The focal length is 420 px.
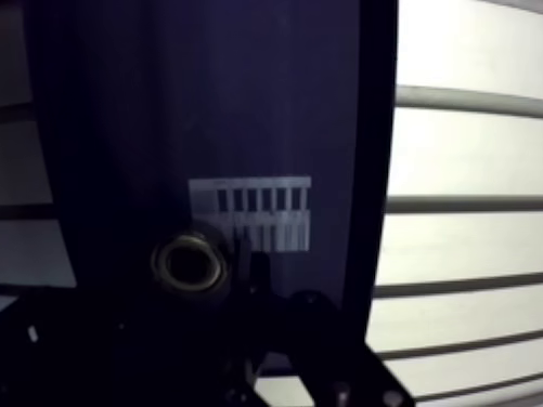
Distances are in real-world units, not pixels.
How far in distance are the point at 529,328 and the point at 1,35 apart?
0.337 metres

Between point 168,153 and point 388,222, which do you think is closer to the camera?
point 168,153

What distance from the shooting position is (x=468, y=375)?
9.53 inches

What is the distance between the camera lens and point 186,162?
165 mm

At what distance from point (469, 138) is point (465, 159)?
0.034 ft

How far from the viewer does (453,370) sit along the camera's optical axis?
239 mm

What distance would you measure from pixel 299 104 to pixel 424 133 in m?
0.056

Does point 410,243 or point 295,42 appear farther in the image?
point 410,243

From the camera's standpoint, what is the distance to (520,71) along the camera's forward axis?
0.509 feet

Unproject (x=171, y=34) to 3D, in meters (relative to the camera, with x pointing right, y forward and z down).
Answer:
(-0.037, 0.143, -0.063)

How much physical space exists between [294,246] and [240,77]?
0.077 m

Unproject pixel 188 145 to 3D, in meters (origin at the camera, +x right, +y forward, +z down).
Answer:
(-0.033, 0.162, -0.023)

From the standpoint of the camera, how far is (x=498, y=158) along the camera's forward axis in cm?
17.4

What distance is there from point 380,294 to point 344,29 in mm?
133

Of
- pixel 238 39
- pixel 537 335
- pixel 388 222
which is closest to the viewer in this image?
pixel 238 39

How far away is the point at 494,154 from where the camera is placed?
17.3cm

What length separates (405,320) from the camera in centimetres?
21.5

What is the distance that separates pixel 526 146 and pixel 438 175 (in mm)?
50

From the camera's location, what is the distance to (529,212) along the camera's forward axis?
188 millimetres

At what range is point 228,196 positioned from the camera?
172mm

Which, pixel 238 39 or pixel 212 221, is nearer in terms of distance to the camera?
pixel 238 39

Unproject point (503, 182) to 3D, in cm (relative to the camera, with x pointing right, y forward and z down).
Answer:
(11.3, 17.9, -1.1)

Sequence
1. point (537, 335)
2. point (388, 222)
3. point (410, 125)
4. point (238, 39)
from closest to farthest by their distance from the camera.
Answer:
point (238, 39)
point (410, 125)
point (388, 222)
point (537, 335)
